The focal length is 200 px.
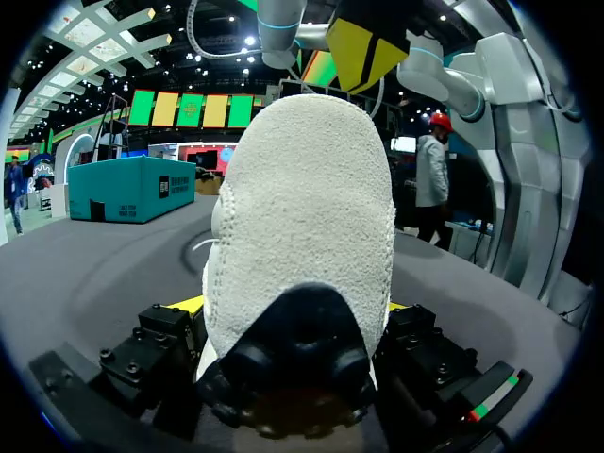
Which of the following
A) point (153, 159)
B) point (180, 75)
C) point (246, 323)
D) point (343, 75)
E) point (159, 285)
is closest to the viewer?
point (246, 323)

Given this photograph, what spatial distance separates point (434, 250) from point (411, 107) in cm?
502.8

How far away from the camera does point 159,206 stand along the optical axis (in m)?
0.401

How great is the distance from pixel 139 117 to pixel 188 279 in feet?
20.580

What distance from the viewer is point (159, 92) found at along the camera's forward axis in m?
3.687

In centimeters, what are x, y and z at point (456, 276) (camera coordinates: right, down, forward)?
(23.0, 7.2, 20.9)

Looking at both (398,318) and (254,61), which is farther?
(254,61)

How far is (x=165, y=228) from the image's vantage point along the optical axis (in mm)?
320

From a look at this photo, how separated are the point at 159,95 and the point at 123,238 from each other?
6144mm

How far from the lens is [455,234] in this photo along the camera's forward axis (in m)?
0.875

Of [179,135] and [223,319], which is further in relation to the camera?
[179,135]

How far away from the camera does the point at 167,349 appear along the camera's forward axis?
0.156ft

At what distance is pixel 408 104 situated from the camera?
3.540m

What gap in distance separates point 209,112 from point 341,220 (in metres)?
5.538

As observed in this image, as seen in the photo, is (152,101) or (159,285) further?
(152,101)

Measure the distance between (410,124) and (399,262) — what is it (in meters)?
4.987

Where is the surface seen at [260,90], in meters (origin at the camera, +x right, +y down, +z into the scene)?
(-0.925, -3.575, 4.338)

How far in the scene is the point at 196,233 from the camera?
1.034 ft

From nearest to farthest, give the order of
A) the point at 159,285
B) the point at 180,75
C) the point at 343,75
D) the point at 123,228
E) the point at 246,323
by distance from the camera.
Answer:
1. the point at 246,323
2. the point at 343,75
3. the point at 159,285
4. the point at 123,228
5. the point at 180,75

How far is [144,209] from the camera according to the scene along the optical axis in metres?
0.332

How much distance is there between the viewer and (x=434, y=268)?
23.8 centimetres

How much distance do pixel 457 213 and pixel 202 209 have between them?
143.8cm

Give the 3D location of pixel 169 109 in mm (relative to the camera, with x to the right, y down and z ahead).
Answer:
(-3428, -3159, 3970)
